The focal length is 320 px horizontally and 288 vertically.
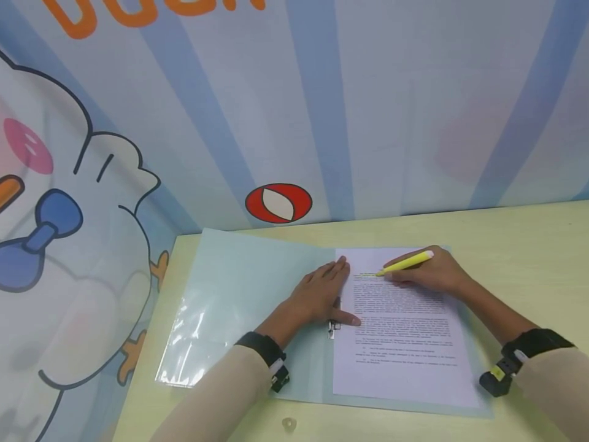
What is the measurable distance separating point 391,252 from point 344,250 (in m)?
0.09

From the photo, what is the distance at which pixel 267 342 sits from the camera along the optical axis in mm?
432

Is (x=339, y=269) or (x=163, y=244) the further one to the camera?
(x=163, y=244)

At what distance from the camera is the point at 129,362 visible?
57.5 cm

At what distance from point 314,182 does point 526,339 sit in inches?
16.12

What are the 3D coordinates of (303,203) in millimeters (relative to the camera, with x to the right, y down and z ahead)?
(20, -42, 679)

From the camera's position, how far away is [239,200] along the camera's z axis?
0.66 m

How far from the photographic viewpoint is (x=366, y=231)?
70.2cm

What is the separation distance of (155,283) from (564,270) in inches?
30.30

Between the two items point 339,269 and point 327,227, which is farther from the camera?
point 327,227

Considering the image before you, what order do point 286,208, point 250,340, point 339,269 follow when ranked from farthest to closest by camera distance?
point 286,208 → point 339,269 → point 250,340

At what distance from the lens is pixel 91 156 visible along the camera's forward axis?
53.1 cm

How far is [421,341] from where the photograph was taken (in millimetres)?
531

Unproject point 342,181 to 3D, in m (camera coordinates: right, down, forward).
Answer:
(0.092, -0.082, 0.605)

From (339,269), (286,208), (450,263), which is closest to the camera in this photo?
(450,263)

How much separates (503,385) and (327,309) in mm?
256

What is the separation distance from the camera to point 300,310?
486mm

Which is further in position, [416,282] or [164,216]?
[164,216]

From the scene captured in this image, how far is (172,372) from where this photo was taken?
1.608ft

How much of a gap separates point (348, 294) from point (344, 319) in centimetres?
5.7

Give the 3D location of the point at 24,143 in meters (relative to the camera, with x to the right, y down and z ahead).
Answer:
(-0.349, -0.111, 0.399)

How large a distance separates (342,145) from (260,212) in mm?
253

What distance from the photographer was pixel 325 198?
657mm
